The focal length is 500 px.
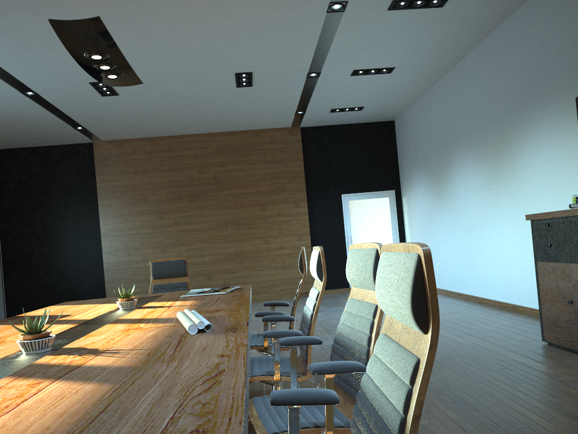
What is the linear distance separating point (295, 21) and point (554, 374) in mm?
4500

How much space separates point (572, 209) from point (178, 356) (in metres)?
3.67

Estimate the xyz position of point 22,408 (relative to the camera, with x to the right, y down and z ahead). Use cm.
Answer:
(-66, 42, 124)

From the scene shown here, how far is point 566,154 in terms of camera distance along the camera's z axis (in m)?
5.31

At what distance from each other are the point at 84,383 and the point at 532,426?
2.49m

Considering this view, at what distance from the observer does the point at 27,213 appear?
10.6 meters

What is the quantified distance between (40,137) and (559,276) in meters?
9.42

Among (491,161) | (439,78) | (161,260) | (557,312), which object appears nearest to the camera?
(557,312)

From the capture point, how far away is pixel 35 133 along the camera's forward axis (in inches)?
375

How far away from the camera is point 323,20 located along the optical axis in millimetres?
5820

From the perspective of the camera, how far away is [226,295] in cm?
389

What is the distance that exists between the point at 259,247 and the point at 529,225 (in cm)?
589

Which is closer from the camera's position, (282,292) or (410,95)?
(410,95)

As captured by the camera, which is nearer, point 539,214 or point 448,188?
point 539,214

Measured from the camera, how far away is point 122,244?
1059 centimetres

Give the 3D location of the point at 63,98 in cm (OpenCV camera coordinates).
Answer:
(-348, -218, 772)

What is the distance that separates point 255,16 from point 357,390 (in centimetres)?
471

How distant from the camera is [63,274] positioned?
1059 cm

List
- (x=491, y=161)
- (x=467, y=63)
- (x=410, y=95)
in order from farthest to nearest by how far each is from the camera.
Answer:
1. (x=410, y=95)
2. (x=467, y=63)
3. (x=491, y=161)

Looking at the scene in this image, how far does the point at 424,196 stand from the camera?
9685 mm

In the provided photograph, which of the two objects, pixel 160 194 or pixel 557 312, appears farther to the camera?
pixel 160 194

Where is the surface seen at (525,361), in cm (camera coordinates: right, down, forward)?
(198, 102, 417)

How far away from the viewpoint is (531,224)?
476 centimetres
